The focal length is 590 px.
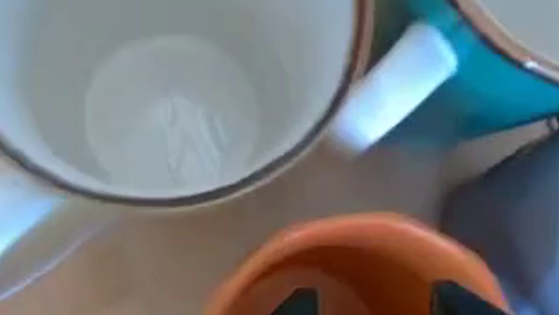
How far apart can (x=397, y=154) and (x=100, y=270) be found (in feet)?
0.47

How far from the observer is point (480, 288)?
0.15 meters

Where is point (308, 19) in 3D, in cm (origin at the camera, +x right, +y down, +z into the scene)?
(0.7, -3.1, 13.7)

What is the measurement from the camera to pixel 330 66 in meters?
0.13

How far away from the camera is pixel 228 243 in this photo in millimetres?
238

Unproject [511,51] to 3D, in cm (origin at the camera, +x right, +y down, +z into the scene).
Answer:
(5.7, -2.6, 14.4)

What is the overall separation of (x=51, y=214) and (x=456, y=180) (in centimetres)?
17.7

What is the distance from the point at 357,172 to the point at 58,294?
144 mm

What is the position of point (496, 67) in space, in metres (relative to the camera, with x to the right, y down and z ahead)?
(0.057, -0.023, 0.153)

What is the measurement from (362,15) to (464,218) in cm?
12.3

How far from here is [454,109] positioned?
0.640 ft

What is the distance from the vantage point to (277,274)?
0.776 ft

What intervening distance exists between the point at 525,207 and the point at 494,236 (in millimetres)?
21

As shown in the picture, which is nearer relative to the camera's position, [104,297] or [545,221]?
[545,221]

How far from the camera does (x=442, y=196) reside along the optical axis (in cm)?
25.3

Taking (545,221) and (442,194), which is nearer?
(545,221)

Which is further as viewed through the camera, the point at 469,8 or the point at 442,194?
the point at 442,194

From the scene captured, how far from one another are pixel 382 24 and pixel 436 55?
3.4 cm

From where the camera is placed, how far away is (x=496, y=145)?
0.859ft

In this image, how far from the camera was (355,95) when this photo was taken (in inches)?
6.36

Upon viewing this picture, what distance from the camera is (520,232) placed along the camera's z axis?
0.554 ft
